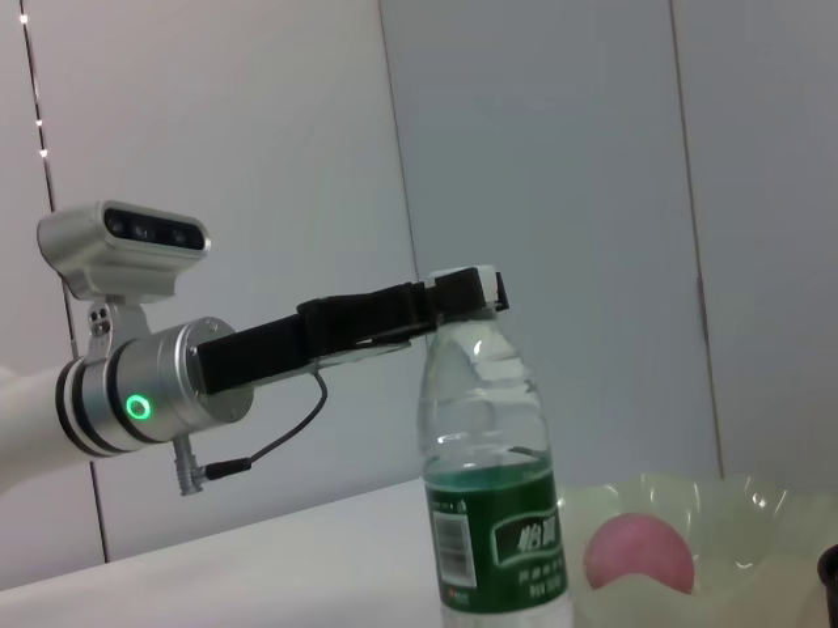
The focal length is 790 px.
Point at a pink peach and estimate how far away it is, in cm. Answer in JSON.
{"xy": [637, 552], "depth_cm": 49.4}
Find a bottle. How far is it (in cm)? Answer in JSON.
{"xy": [492, 484], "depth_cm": 33.7}
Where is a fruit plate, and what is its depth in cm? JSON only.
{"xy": [733, 503], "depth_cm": 58.4}
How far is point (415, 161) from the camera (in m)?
0.918
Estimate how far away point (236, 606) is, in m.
0.613
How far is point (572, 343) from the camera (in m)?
0.740
